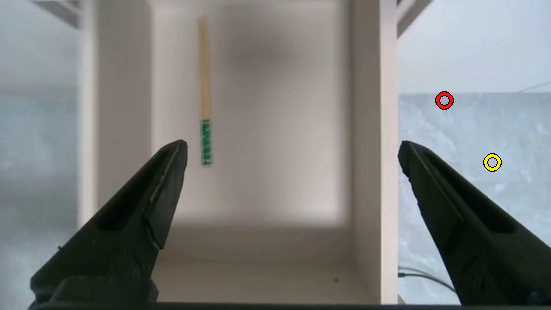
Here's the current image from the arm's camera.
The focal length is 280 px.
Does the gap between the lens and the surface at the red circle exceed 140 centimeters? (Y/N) N
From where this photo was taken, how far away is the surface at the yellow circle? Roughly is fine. 75 centimeters
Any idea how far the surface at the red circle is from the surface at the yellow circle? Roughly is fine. 22 centimeters
